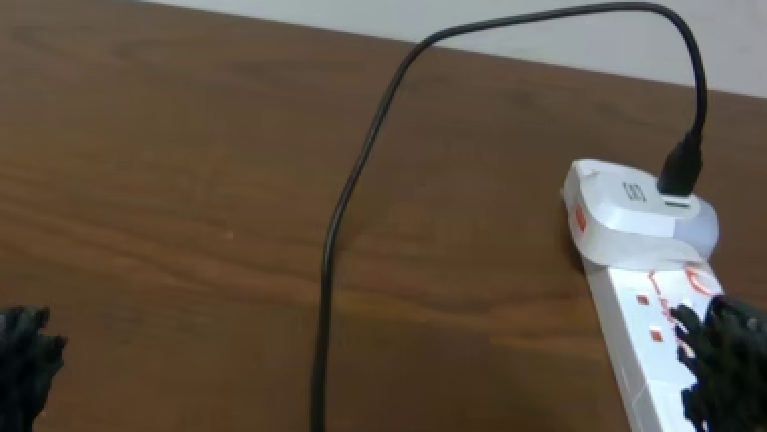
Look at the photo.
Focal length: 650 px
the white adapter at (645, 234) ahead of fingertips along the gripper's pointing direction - 19.8 cm
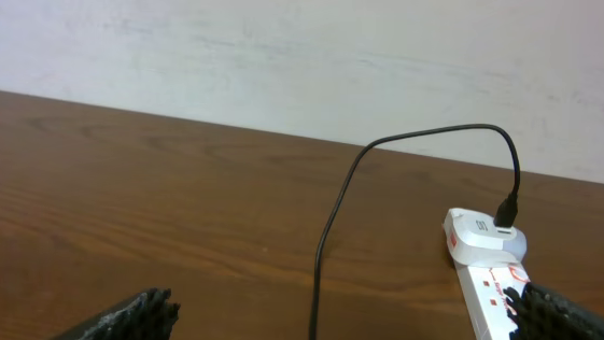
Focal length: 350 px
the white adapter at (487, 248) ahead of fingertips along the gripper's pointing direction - 20.0 cm
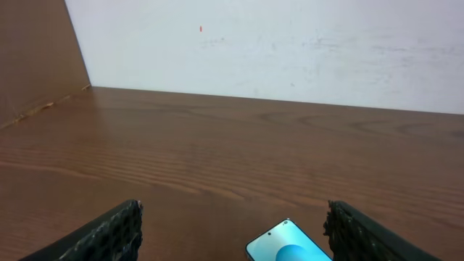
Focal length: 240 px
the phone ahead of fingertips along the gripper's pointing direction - 10.4 cm
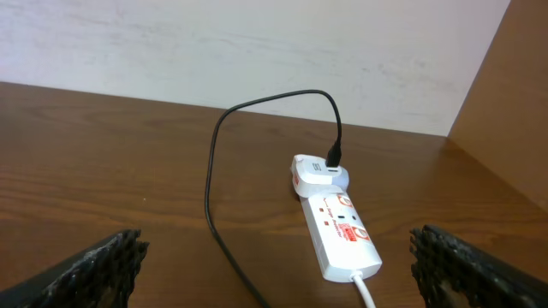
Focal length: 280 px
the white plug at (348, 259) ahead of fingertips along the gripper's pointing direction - 13.0 cm
